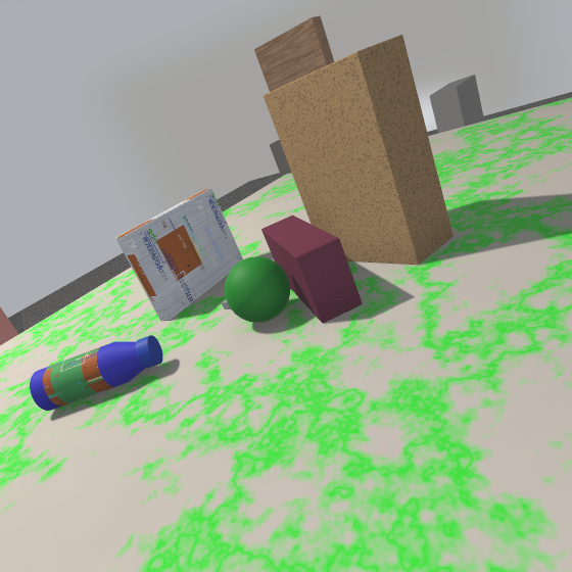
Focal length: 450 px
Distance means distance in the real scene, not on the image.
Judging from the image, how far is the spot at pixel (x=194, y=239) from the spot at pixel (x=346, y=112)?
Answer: Roughly 28.3 cm.
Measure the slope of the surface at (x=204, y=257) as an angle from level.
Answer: Roughly 90°.
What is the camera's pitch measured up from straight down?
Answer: Roughly 69°.
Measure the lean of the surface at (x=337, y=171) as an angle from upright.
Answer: Roughly 0°.
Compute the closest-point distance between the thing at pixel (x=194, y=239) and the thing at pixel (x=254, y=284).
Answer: Roughly 13.4 cm.
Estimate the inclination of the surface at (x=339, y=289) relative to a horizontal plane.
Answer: Roughly 90°.
